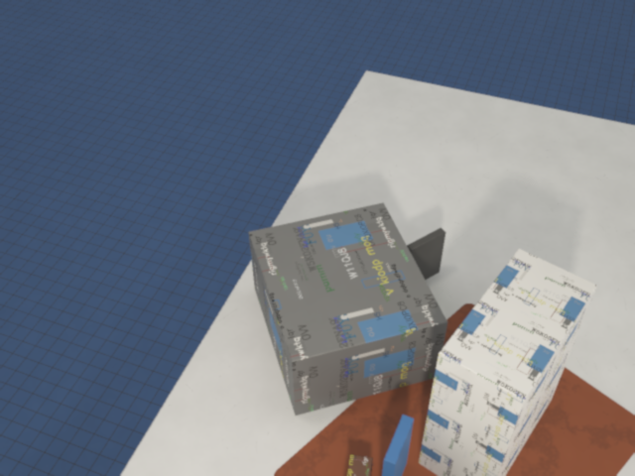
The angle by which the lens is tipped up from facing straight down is 44 degrees.
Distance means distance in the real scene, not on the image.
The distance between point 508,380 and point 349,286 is 21.8 cm.
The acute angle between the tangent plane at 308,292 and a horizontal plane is 0 degrees.
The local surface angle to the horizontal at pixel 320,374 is 90 degrees.
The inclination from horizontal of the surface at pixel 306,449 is 2 degrees.
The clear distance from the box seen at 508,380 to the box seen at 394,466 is 1.1 cm.
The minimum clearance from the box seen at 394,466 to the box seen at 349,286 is 7.3 cm.
